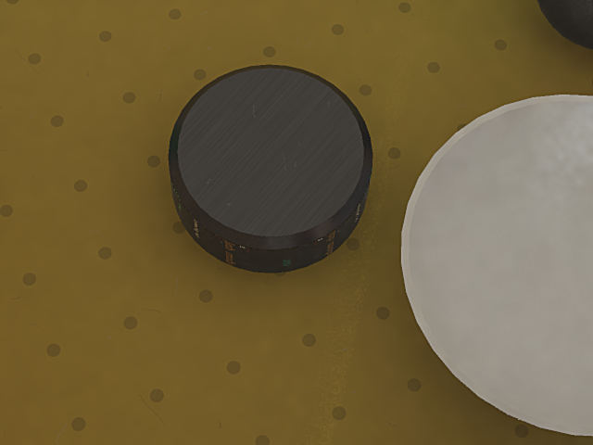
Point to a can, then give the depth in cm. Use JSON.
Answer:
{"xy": [270, 168], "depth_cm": 58.2}

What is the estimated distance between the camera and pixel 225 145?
58.5 cm

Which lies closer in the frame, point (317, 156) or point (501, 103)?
point (317, 156)

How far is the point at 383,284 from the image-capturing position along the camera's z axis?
1.973 ft

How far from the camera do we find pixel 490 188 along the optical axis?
605 mm

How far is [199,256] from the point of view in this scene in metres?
0.60

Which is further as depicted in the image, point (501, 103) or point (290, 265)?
point (501, 103)

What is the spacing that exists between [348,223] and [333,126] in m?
0.04

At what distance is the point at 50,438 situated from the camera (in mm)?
571

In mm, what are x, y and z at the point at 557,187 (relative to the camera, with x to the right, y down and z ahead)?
(113, -15, 612)

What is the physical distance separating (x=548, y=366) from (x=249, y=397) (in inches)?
4.88

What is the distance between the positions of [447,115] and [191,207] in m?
0.13

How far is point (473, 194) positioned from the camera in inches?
23.71

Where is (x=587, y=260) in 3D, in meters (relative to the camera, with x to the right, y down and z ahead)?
(0.124, 0.016, 0.604)

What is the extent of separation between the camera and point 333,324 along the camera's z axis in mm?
594

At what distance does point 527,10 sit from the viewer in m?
0.66

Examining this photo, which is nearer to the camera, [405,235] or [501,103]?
[405,235]

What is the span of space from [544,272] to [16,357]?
22.4cm
